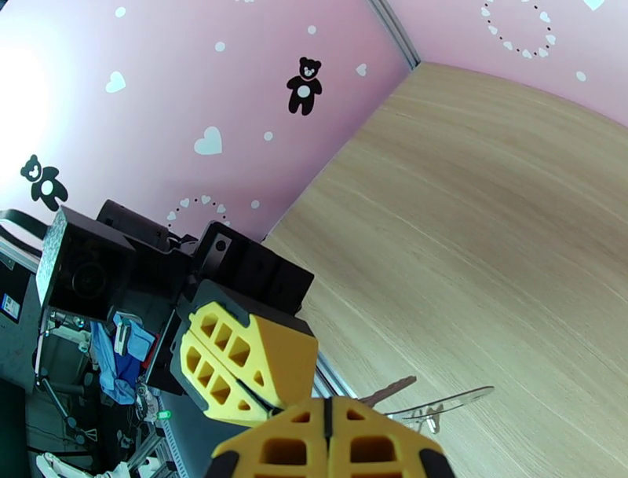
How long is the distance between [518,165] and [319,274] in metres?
0.430

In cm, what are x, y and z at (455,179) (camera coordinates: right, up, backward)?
(23.5, 12.6, -56.4)

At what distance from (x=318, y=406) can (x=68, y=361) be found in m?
3.455

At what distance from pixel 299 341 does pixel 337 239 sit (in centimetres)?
53.7

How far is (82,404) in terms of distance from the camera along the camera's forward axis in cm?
202.0

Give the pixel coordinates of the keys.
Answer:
[443,407]

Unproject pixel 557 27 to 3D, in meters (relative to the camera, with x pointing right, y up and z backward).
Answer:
(0.416, 0.399, -0.359)

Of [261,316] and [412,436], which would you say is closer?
[412,436]

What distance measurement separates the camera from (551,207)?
17.06 inches

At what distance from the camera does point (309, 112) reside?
0.760 metres

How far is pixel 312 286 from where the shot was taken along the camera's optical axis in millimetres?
641

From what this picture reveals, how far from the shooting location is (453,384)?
1.362 feet

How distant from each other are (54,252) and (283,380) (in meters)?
0.109

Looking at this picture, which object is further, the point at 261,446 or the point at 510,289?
the point at 510,289

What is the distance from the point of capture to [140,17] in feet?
1.454

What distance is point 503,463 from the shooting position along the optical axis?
315 mm

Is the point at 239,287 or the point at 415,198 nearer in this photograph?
the point at 239,287

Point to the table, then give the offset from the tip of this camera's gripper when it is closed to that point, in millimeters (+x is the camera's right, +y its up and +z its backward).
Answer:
(487,236), offset (255, 69, -394)

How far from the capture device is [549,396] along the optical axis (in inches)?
12.79
